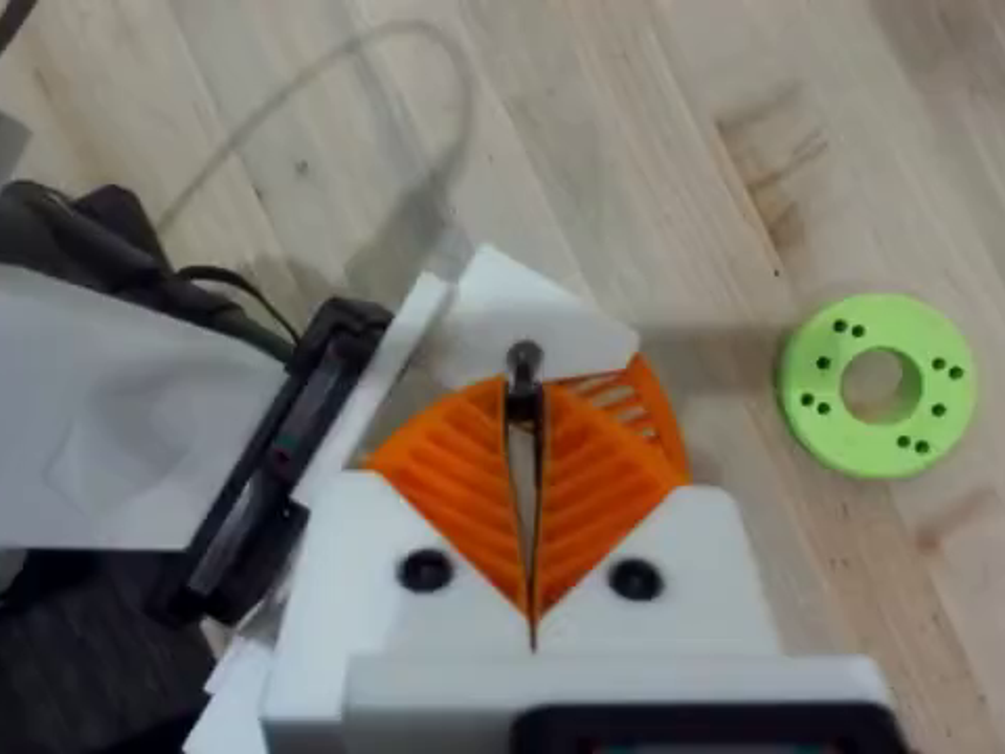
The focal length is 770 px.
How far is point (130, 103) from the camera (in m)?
0.406
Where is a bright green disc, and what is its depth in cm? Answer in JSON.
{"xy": [888, 447], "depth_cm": 36.3}
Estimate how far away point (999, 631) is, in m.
0.380
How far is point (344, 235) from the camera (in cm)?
39.9
